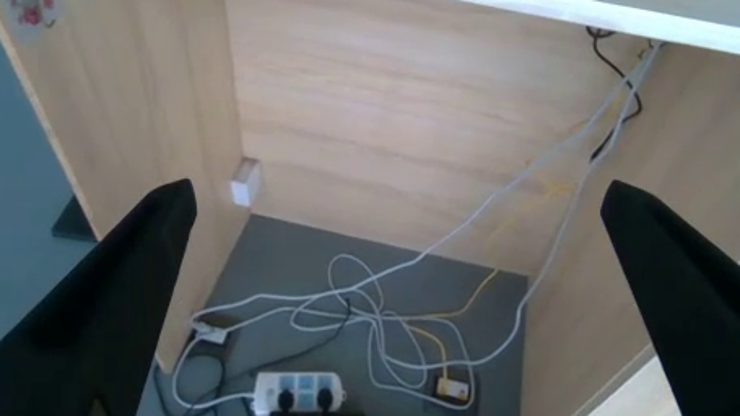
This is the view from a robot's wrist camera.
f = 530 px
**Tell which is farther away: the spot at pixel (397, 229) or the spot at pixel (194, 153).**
The spot at pixel (397, 229).

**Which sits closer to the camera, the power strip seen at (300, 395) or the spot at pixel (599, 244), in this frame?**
The spot at pixel (599, 244).

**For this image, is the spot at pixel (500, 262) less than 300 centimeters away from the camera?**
Yes.

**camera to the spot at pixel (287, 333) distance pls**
123.7 centimeters.

